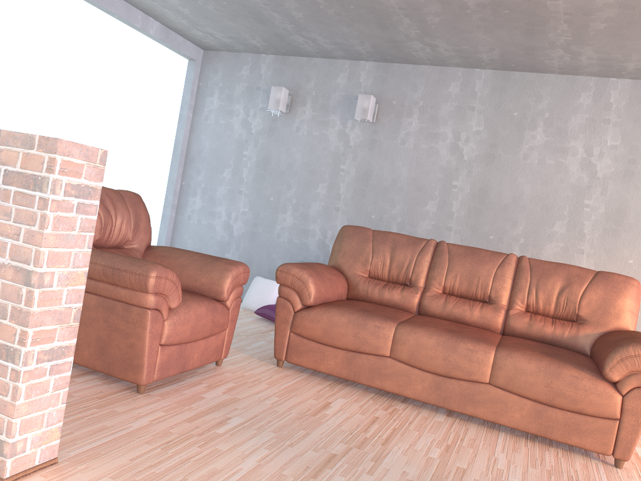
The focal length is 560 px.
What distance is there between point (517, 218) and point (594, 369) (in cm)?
188

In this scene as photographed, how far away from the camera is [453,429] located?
292cm

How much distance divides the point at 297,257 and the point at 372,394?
2258mm

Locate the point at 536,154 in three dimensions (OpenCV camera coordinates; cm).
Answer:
(178, -71, 458)

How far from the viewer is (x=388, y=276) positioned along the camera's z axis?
3.96 m

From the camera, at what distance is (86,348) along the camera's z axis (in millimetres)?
2673

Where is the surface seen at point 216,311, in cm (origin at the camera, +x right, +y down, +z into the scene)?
(-57, 39, 304)

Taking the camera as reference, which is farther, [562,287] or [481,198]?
[481,198]

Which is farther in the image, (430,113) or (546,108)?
(430,113)

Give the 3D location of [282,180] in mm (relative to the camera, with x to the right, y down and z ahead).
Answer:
(-376, -589, 5416)

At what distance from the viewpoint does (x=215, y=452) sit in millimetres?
2149

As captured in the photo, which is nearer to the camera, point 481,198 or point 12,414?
point 12,414

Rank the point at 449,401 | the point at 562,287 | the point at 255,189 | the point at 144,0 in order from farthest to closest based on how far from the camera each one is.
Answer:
the point at 255,189 > the point at 144,0 > the point at 562,287 > the point at 449,401

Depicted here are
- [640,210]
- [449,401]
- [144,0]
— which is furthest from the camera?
[144,0]

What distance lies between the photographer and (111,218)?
3.11 m

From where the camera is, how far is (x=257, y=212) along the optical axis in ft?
18.0

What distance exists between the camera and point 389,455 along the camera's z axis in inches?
95.4

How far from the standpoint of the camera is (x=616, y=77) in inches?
172

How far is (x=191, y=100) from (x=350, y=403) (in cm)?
389

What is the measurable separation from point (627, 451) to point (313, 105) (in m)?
3.81

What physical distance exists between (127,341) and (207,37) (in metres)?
3.64

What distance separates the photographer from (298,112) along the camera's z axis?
537 cm

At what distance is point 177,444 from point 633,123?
160 inches
